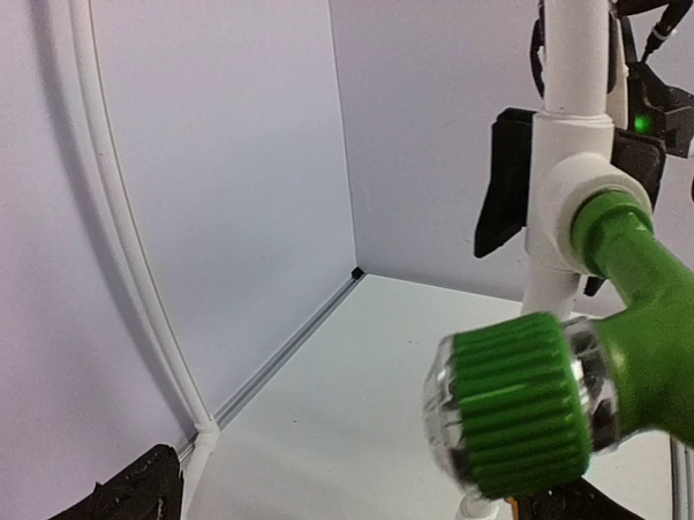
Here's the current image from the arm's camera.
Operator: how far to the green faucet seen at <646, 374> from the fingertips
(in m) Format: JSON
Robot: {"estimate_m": 0.077}
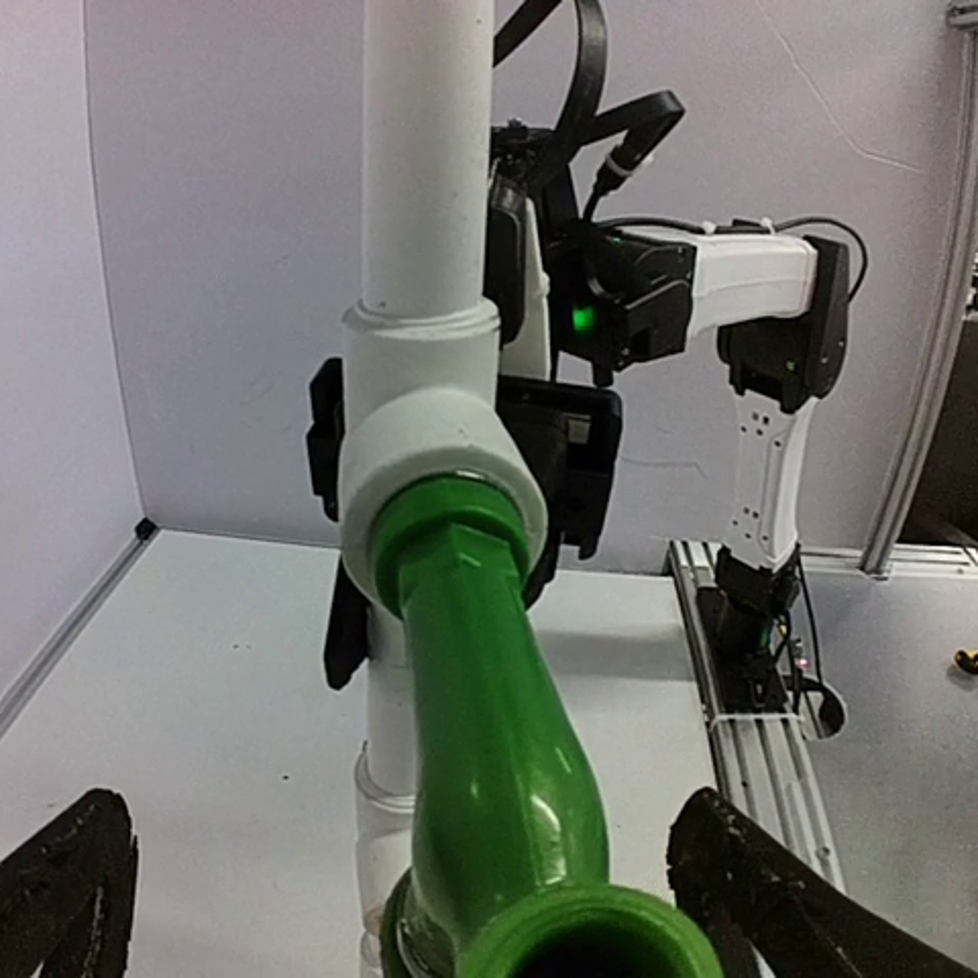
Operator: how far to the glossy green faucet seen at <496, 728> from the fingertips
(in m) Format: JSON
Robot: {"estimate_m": 0.032}
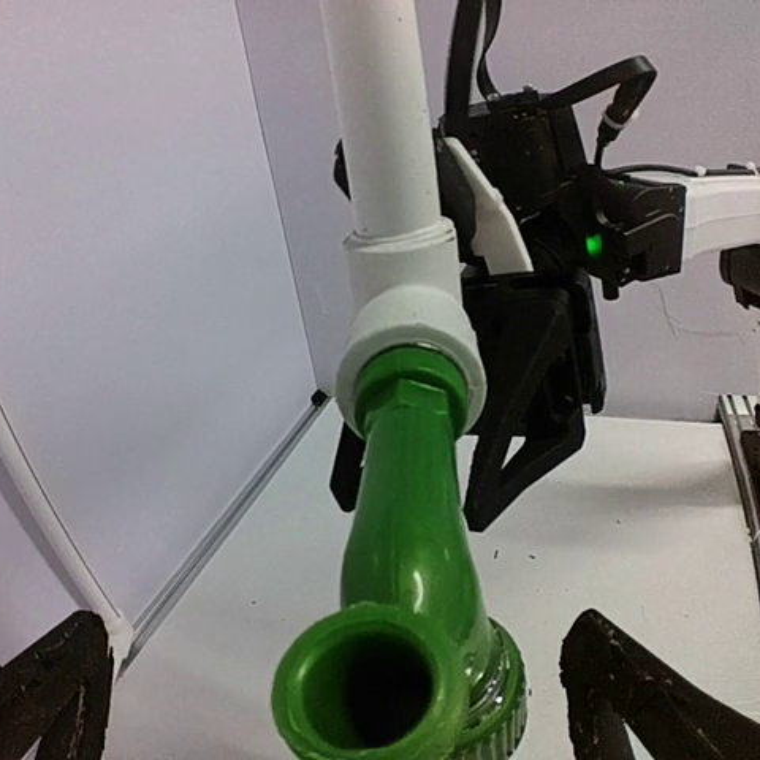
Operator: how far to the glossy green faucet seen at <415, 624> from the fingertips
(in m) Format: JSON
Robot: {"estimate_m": 0.038}
